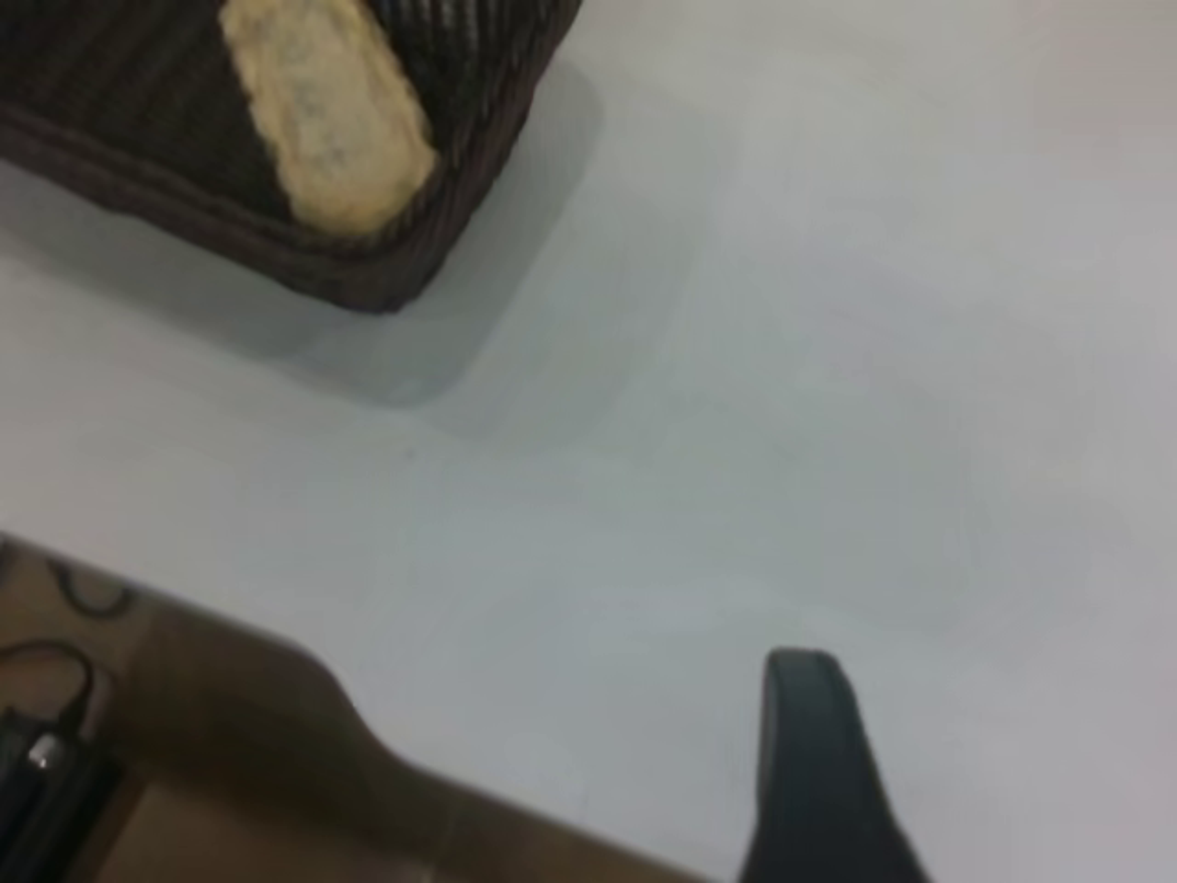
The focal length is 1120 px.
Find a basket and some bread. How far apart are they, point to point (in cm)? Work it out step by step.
Basket: at (462, 184), depth ≈ 39.6 cm
Bread: at (330, 111), depth ≈ 44.4 cm
Difference across the image ≈ 7.0 cm
Depth difference = 44.4 - 39.6 = 4.8 cm
Straight-line distance = sqrt(difference across the image^2 + depth difference^2) = sqrt(7.0^2 + 4.8^2) = 8.5 cm
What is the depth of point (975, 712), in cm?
41.6
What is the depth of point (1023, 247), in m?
0.497
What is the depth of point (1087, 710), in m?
0.417
